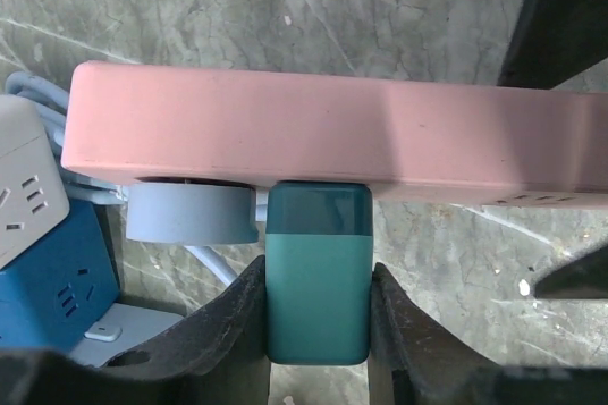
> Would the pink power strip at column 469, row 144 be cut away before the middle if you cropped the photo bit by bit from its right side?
Yes.
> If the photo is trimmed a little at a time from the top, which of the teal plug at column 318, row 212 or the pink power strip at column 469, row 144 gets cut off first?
The pink power strip.
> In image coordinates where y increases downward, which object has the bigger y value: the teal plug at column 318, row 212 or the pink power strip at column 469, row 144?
The teal plug.
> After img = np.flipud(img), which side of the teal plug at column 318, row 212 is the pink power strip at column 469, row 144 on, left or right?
Right.
